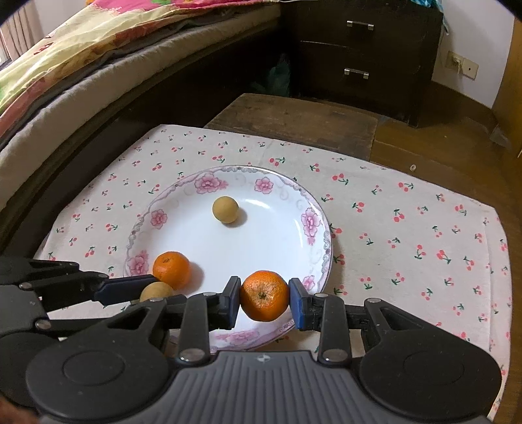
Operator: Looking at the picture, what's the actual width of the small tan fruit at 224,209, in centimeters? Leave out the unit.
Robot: 2.7
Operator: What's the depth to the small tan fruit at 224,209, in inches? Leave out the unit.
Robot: 9.1
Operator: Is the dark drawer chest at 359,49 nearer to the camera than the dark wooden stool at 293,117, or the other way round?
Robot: dark wooden stool
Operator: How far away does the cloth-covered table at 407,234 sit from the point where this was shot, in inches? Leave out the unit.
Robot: 8.8
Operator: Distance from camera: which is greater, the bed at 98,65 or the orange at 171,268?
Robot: bed
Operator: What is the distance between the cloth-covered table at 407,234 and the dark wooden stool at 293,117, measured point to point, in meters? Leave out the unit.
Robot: 0.272
